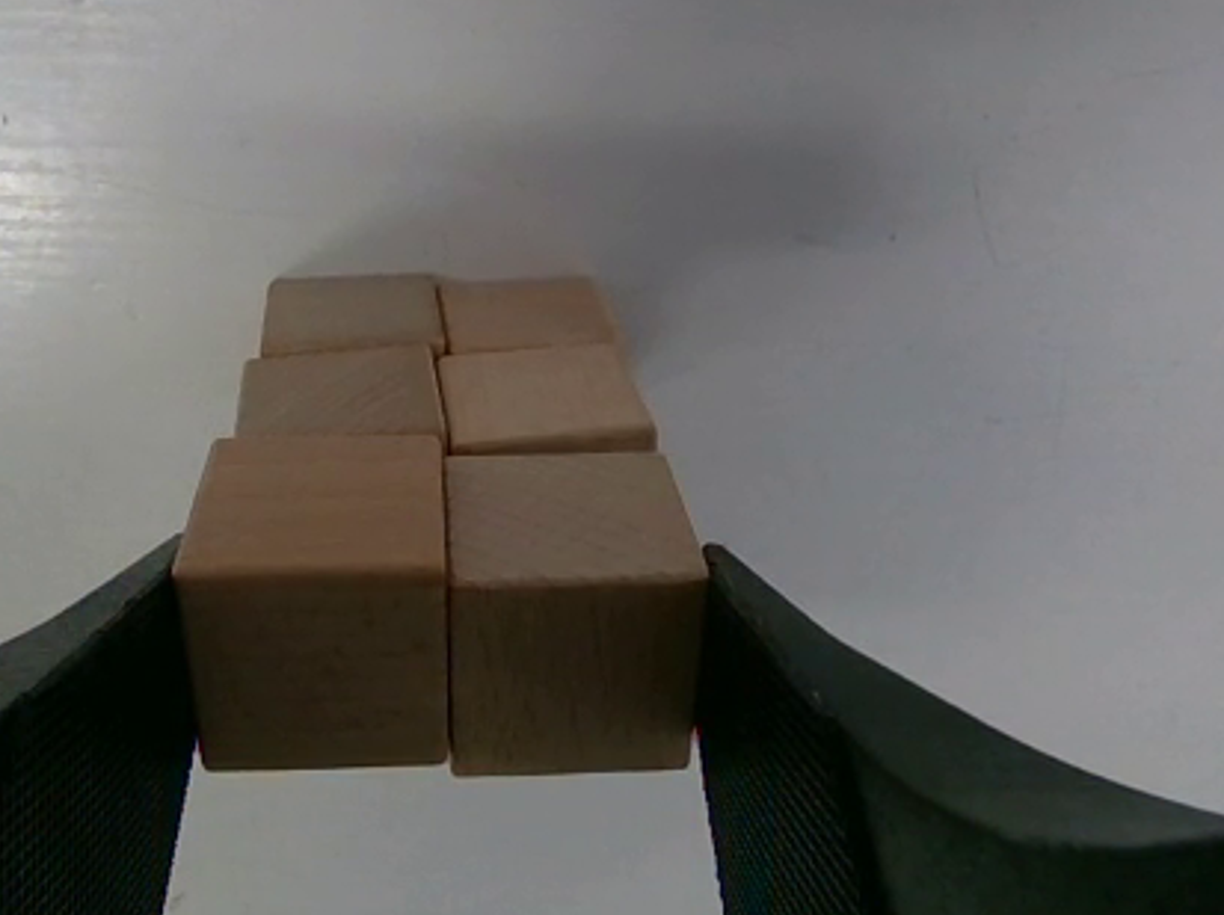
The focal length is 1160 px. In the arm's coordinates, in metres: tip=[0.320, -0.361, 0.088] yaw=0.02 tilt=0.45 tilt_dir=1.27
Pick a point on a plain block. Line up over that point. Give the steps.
Plain block: pixel (523, 401)
Spot straight below the gripper: (450, 553)
Gap right in the picture ~ 0.013 m
Gap up in the picture ~ 0.010 m
Picture right, in the arm's axes = (cos(yaw), sin(yaw)) = (cos(0.02), sin(0.02)) = (1.000, 0.020)
Picture up, in the arm's axes = (-sin(yaw), cos(yaw)) = (-0.020, 1.000)
Move = gap right * picture right + gap up * picture up = 0.013 * (1.000, 0.020) + 0.010 * (-0.020, 1.000) = (0.013, 0.010) m
Goal = tip + move = (0.320, -0.361) + (0.013, 0.010) = (0.333, -0.351) m
Length of the move = sqrt(0.013**2 + 0.010**2) = 0.016 m
Lined up before the move (within 0.02 m)? 0.016 < 0.02, so yes
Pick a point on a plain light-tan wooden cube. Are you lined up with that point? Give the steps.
Plain light-tan wooden cube: pixel (576, 564)
Spot straight below the gripper: (450, 553)
Gap right in the picture ~ 0.013 m
Gap up in the picture ~ 0.008 m
Picture right, in the arm's axes = (cos(yaw), sin(yaw)) = (cos(0.02), sin(0.02)) = (1.000, 0.020)
Picture up, in the arm's axes = (-sin(yaw), cos(yaw)) = (-0.020, 1.000)
Move = gap right * picture right + gap up * picture up = 0.013 * (1.000, 0.020) + 0.008 * (-0.020, 1.000) = (0.013, 0.008) m
Goal = tip + move = (0.320, -0.361) + (0.013, 0.008) = (0.333, -0.353) m
Length of the move = sqrt(0.013**2 + 0.008**2) = 0.015 m
Lined up (within 0.02 m)? 0.015 < 0.02, so yes
